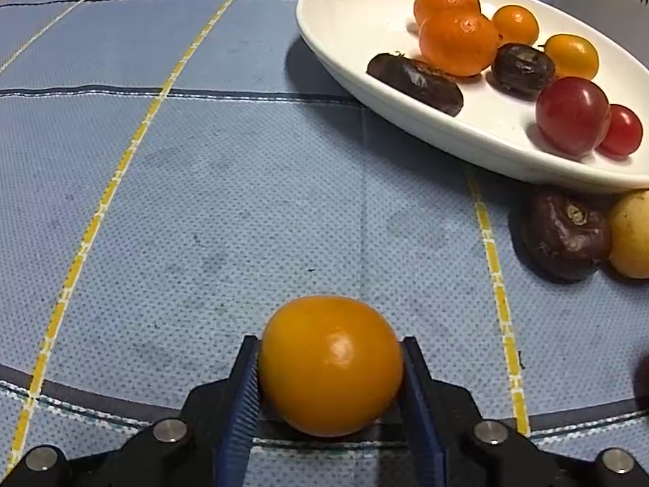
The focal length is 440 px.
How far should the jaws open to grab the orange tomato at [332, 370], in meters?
0.036 meters.
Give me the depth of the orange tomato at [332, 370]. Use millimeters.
97 millimeters.
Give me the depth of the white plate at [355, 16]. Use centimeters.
26.2 centimeters.
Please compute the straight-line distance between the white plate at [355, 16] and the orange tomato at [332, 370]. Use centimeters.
24.6 centimeters.
